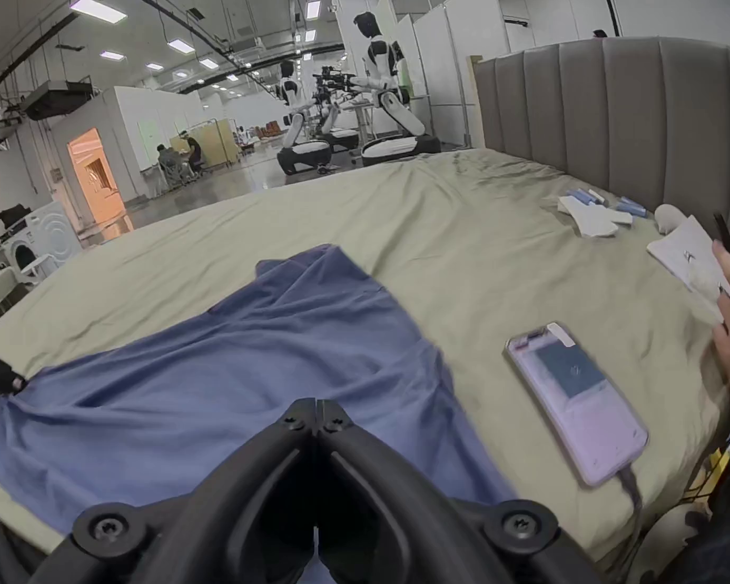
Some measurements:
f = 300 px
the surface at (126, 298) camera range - 46 centimetres
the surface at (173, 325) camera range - 33 centimetres
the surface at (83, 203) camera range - 497 centimetres
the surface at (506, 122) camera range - 84 centimetres
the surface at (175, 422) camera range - 22 centimetres
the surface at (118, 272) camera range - 59 centimetres
